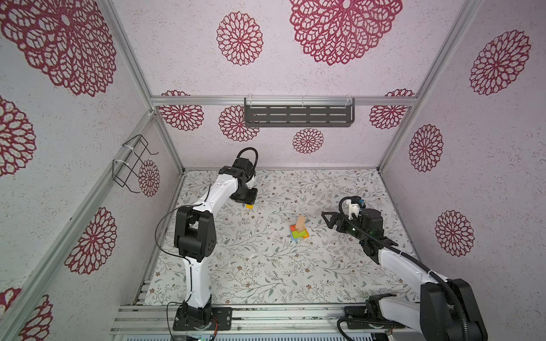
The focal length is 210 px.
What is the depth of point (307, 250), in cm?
92.7
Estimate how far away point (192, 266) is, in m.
0.57
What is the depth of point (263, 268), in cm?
87.7
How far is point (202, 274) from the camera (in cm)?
58.6
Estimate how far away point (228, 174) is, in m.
0.68
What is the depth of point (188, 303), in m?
0.64
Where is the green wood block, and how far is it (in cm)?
(296, 234), 94.7 cm
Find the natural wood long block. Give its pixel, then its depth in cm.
(300, 225), 89.0 cm
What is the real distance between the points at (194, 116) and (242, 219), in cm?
54.9
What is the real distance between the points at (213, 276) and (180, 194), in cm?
50.4
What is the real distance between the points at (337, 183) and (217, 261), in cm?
73.5
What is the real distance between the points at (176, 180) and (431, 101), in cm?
134.5
